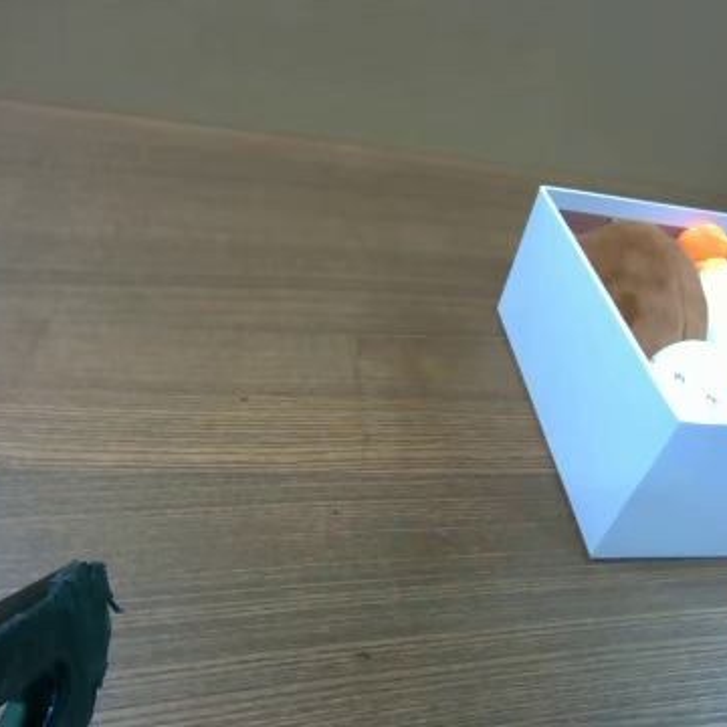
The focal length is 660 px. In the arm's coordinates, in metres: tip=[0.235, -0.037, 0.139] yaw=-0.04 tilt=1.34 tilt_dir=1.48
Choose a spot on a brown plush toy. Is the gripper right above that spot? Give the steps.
Brown plush toy: at (643, 265)
Going straight down, the gripper lands: below the image
Offset right in the image ≈ 0.127 m
Offset up in the image ≈ 0.241 m
Image right, in the arm's axes = (cos(yaw), sin(yaw)) = (cos(-0.04), sin(-0.04)) = (0.999, -0.040)
Image up, in the arm's axes = (-sin(yaw), cos(yaw)) = (0.040, 0.999)
Move = offset right × image right + offset up × image up = 0.127 × (0.999, -0.040) + 0.241 × (0.040, 0.999) = (0.137, 0.236) m
Target = tip + move = (0.235, -0.037) + (0.137, 0.236) = (0.372, 0.199) m
Distance to move = √(0.137² + 0.236²) = 0.273 m
Lined up (within 0.02 m)? 0.273 ≥ 0.02, so no
